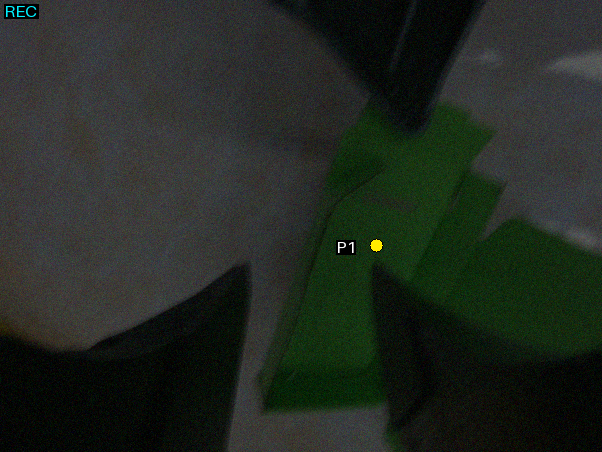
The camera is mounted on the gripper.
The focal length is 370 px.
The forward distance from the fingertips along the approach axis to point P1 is 3.7 centimetres.
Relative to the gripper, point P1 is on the right.
